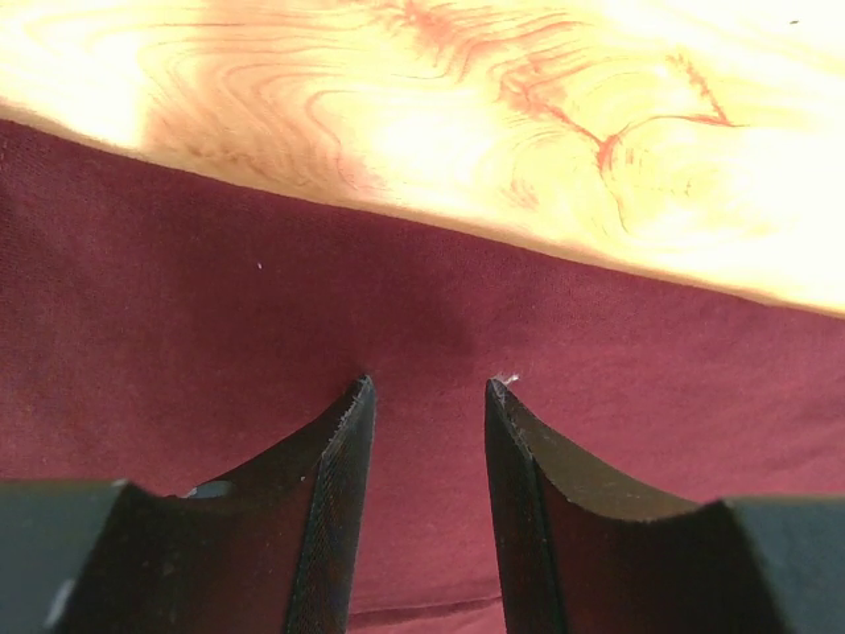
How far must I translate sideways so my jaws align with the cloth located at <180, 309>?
left: 5.9 cm

